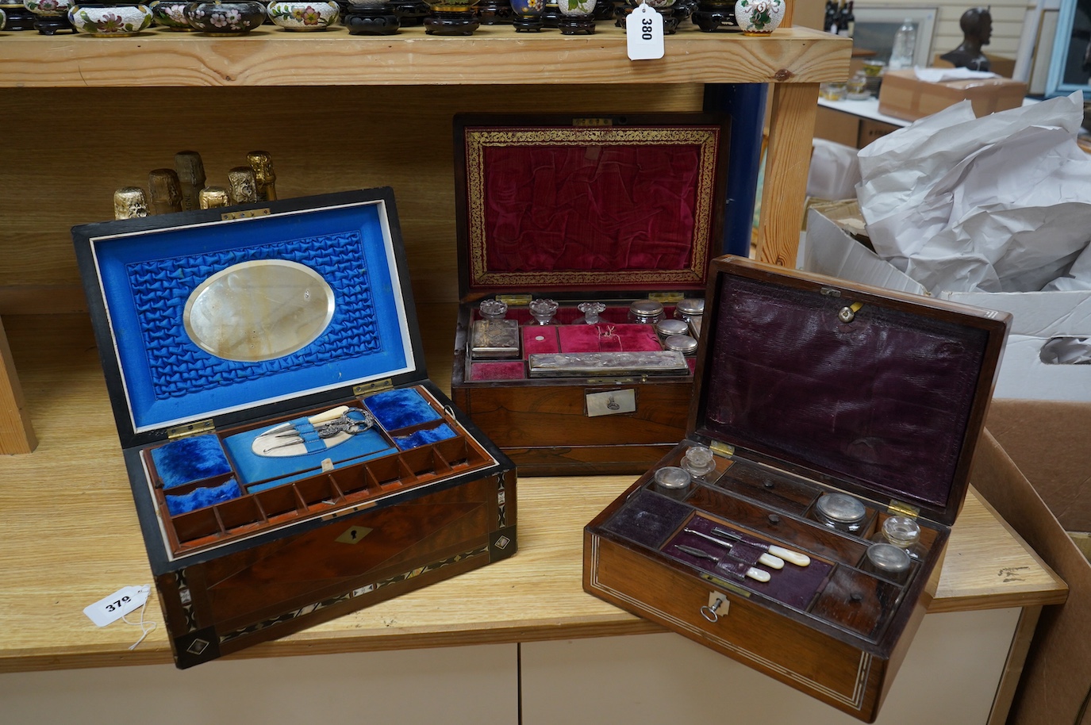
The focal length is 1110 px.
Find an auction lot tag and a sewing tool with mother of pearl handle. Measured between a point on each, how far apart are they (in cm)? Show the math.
Auction lot tag: at (117, 604), depth ≈ 93.2 cm
Sewing tool with mother of pearl handle: at (724, 564), depth ≈ 89.6 cm
Difference across the image ≈ 50.7 cm
Depth difference = 93.2 − 89.6 = 3.6 cm
Total distance = √(difference across the image² + depth difference²) = √(50.7² + 3.6²) = 50.8 cm
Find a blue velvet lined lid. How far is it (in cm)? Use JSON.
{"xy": [217, 245], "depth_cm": 102.5}
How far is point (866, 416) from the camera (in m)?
0.956
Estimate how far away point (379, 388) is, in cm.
108.8
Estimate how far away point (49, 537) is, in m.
1.014
